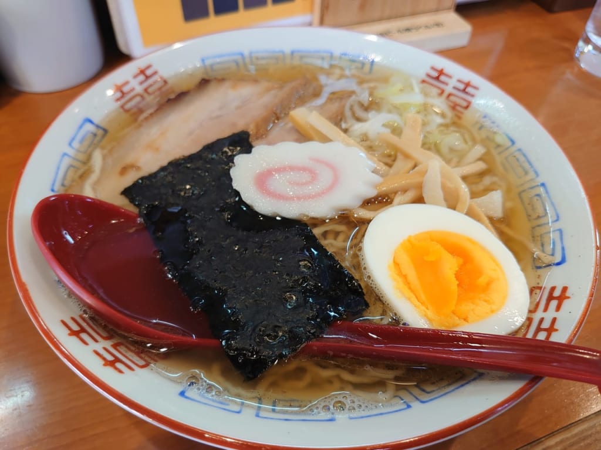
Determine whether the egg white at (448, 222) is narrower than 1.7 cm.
No.

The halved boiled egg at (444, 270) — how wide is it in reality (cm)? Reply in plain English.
Around 3.6 cm across.

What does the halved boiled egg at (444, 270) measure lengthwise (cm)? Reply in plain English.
About 5.3 cm, I think.

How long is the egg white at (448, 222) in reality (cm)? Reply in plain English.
5.4 cm, roughly.

